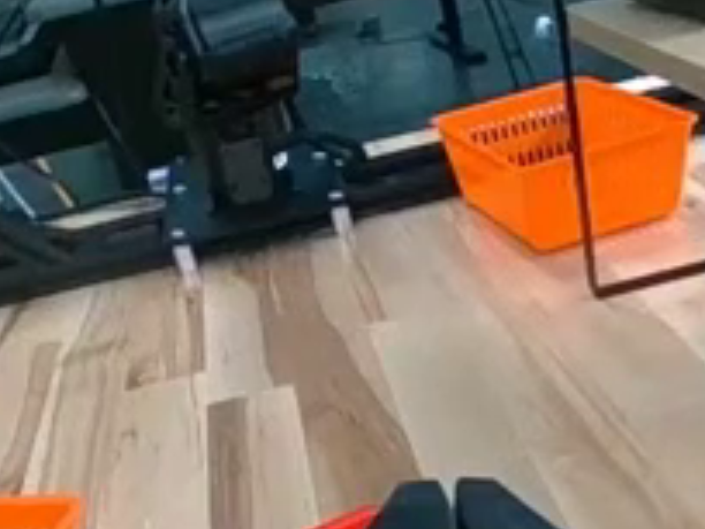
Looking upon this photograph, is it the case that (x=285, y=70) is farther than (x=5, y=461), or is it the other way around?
(x=285, y=70)

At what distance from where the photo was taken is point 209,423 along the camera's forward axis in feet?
1.800

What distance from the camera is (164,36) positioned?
0.724 metres

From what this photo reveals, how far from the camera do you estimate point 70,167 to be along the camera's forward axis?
3.921ft

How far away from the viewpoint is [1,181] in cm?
117.0

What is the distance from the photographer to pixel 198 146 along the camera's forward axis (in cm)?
74.0

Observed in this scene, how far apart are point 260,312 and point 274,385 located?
104 millimetres

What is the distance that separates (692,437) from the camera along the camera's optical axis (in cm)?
45.0

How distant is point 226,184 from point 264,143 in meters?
0.038

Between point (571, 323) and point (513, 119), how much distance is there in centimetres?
24.6

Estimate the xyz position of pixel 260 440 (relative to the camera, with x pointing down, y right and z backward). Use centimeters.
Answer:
(8.3, -4.3, -52.2)

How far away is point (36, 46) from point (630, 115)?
827 millimetres

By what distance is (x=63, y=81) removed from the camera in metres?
1.225

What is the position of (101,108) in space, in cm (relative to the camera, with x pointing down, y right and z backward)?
(-15.9, -25.9, -117.4)

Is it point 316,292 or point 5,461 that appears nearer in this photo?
point 5,461

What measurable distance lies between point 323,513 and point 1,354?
1.047 ft

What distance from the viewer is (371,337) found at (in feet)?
1.988

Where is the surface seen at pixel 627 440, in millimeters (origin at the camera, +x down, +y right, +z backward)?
(72, 112, -457)

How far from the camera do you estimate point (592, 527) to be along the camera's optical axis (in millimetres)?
407

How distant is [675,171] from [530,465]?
10.70 inches
